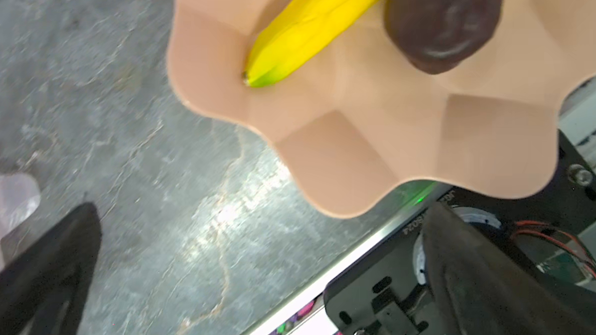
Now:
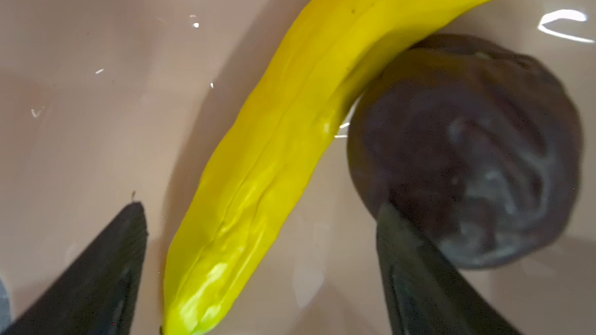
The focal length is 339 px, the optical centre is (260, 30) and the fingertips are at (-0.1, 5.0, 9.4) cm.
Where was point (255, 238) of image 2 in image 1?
[322, 30]
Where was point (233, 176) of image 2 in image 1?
out of view
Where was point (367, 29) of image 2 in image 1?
out of view
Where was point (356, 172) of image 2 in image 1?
[388, 18]
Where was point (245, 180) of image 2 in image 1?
out of view
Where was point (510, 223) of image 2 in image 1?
[461, 33]
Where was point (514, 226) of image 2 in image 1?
[462, 34]
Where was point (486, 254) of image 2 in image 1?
[446, 50]
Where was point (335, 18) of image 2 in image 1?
out of view
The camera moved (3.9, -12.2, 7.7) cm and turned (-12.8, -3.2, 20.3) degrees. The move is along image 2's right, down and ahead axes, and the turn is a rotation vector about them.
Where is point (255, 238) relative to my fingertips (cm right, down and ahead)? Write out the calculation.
In image 1: (322, 30)
Lens distortion: small
With the camera's turn undone = (322, 30) rotated by (12.8, 3.2, -20.3) degrees = (326, -72)
Parallax in y = -72 − 238 = -310 px
Pixels from centre = -72 − 30 = -102 px
Depth = (focal length × move down − pixels from centre × move ahead) ÷ parallax = (339 × (-12.2) − (-102) × 7.7) ÷ (-310) = (-4135.8 − (-785.4)) ÷ (-310) = -3350.4 ÷ (-310) = 10.8 cm
Right of the camera ≈ -0.2 cm
Down from the camera ≈ 6.2 cm
Offset = (right, down, depth) − fingertips = (-0.2, 6.2, 10.8) − (-0.1, 5.0, 9.4) = (-0.1, 1.2, 1.4) cm
Between the fingers? maybe
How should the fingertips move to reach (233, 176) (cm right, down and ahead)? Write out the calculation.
In image 1: out of view, so can't triangulate
Estimated depth ≈ 11.4 cm
Right of the camera ≈ -0.9 cm
Down from the camera ≈ 4.6 cm
Offset = (right, down, depth) − fingertips = (-0.9, 4.6, 11.4) − (-0.1, 5.0, 9.4) = (-0.8, -0.4, 2.0) cm
Between the fingers? no
